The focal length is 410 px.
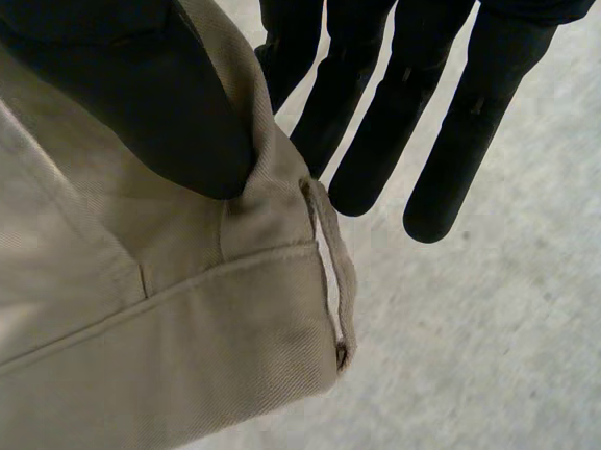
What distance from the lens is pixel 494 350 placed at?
0.596 metres

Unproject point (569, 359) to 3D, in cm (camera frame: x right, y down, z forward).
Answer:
(38.3, 19.2, 57.8)

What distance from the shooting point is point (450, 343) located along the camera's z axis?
1.993 feet

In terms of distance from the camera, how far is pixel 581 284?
587mm

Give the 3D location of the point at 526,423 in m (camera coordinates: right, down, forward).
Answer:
(0.322, 0.282, 0.577)

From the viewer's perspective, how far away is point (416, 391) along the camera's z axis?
60.6cm

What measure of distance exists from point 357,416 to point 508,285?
29.8 centimetres

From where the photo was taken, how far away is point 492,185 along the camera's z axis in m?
0.625

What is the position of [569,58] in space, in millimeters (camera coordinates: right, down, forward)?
(414, -256, 627)

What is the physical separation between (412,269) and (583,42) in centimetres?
43.7

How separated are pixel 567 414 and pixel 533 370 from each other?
71 mm

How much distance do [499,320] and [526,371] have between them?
7.9cm

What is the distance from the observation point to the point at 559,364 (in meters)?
0.579

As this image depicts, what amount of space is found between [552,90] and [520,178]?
14.8cm

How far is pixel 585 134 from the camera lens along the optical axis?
0.612 meters

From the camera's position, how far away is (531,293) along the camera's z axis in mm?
597

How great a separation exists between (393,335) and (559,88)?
458 mm

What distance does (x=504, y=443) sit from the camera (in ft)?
1.897
